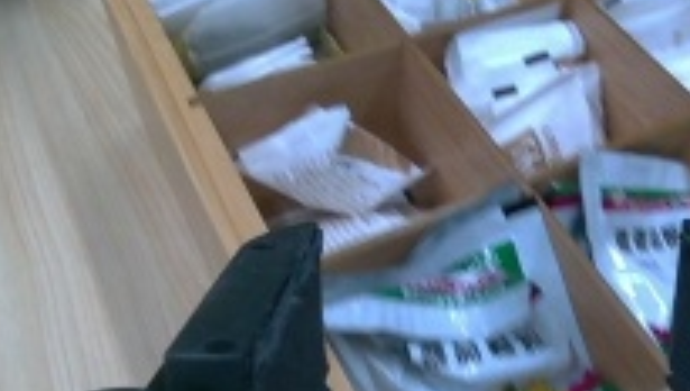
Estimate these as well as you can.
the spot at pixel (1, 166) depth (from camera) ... 12.2in
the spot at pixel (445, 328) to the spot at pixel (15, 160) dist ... 8.2in
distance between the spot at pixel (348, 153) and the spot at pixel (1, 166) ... 6.0in
